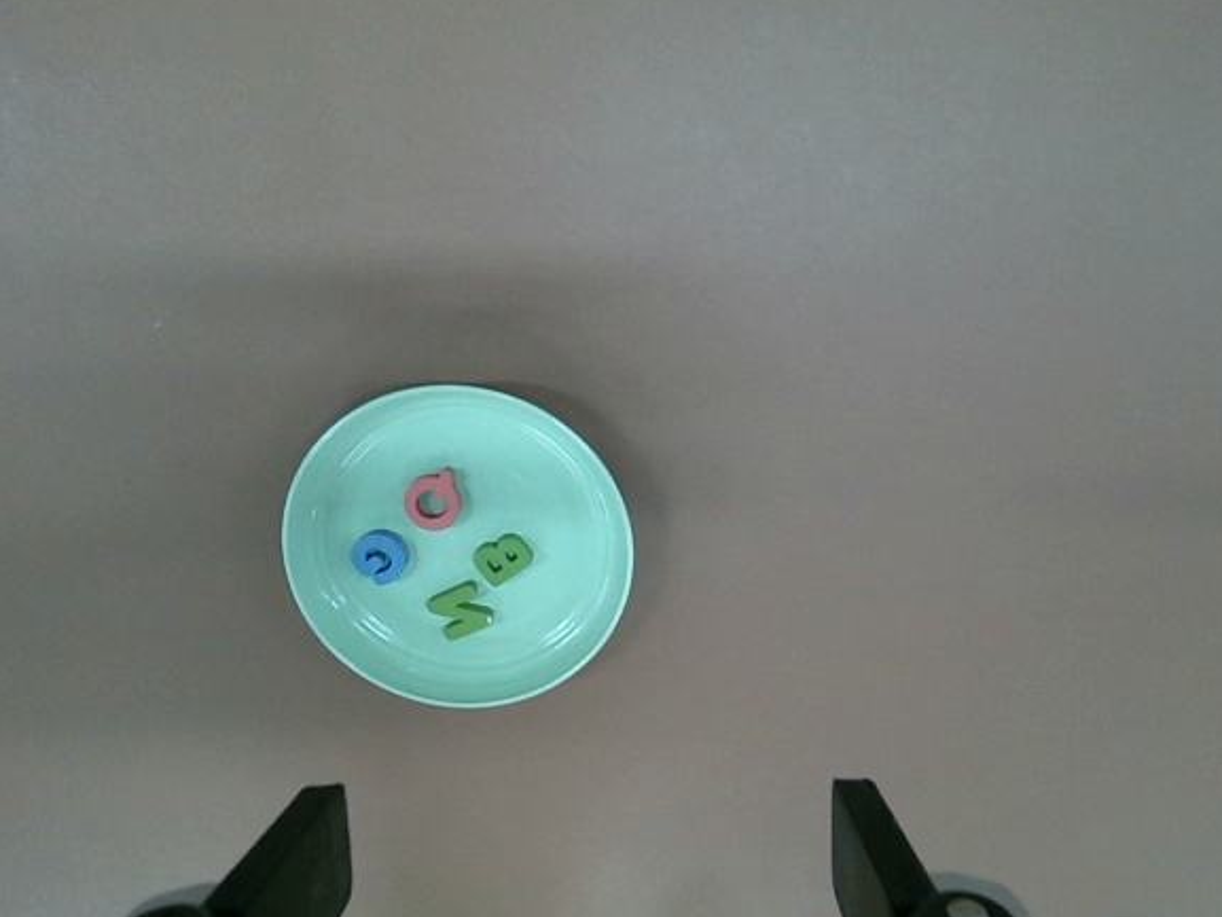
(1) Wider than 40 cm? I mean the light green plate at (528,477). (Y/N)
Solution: N.
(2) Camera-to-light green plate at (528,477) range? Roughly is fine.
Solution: Around 47 cm.
